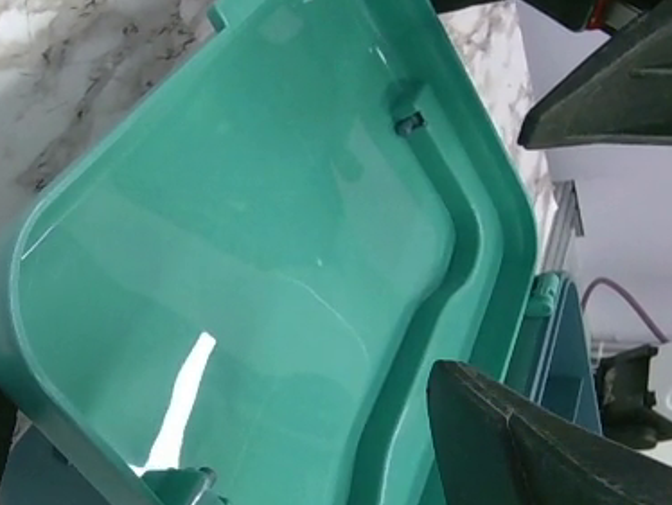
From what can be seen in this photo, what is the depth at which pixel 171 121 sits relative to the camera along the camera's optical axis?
184 millimetres

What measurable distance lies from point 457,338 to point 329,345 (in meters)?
0.065

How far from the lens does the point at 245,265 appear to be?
7.81 inches

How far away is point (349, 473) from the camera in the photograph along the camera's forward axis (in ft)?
0.710

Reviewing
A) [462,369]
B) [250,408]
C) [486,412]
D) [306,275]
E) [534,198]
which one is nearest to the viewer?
[486,412]

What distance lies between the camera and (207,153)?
0.194m

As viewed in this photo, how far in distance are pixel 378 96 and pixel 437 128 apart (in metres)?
0.031

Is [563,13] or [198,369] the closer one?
[198,369]

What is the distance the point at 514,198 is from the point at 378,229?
0.083m

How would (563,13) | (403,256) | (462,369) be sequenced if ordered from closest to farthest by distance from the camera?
1. (462,369)
2. (403,256)
3. (563,13)

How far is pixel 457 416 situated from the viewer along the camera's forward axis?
5.22 inches

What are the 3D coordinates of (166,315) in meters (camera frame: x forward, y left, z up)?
(0.173, 0.043, -0.016)

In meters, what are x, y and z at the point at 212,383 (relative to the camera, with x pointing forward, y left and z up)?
(0.181, 0.032, -0.034)

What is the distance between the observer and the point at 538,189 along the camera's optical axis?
817mm

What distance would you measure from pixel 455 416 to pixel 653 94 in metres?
0.146

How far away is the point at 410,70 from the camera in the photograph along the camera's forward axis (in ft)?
0.940

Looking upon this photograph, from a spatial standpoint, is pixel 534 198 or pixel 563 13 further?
pixel 534 198

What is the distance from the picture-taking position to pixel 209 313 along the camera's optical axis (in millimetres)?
184

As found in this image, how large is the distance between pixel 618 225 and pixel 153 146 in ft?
2.879

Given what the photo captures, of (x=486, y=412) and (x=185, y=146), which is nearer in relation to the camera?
(x=486, y=412)

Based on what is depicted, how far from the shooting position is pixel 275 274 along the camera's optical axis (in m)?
0.209

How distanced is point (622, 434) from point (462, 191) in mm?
477

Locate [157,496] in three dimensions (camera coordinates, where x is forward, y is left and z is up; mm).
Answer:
(137, 36, -49)
